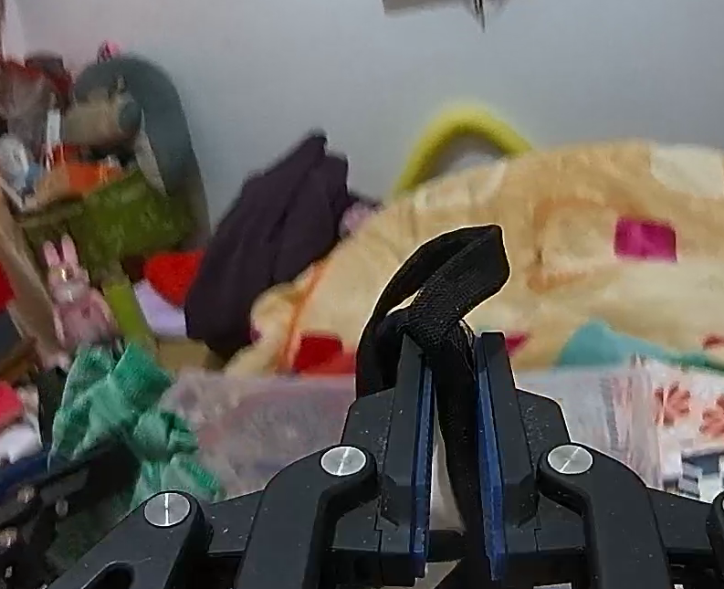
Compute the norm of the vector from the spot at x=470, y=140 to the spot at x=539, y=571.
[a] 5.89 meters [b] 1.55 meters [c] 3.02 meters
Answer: b
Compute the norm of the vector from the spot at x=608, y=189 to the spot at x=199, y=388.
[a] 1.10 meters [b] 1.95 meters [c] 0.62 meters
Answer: c
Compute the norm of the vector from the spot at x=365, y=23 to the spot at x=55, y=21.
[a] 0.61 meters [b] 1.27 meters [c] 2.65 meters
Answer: b
